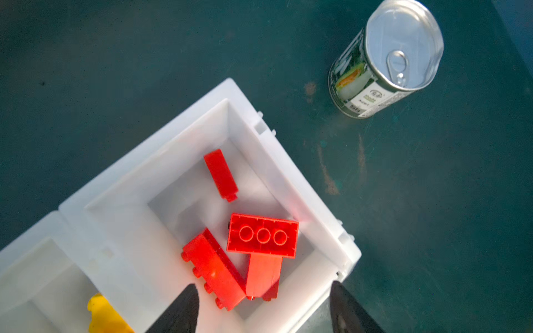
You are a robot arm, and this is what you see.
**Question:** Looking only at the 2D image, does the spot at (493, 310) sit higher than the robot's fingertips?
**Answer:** No.

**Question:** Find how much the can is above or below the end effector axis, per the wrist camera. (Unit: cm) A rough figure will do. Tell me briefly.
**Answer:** 10 centimetres up in the tool frame.

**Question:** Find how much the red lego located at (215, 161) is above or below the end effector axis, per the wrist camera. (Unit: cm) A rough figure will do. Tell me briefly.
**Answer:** 2 centimetres up in the tool frame.

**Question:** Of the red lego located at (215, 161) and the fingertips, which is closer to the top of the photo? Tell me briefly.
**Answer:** The red lego located at (215, 161) is nearer the top of the photo than the fingertips.

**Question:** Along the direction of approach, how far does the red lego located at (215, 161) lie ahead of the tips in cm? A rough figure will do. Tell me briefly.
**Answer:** Looks like 10 centimetres.

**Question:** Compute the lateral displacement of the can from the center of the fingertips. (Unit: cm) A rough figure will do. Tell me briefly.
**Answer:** Estimate: 11 centimetres to the right.

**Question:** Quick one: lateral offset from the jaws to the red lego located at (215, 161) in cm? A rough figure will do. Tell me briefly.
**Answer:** 4 centimetres to the left, roughly.

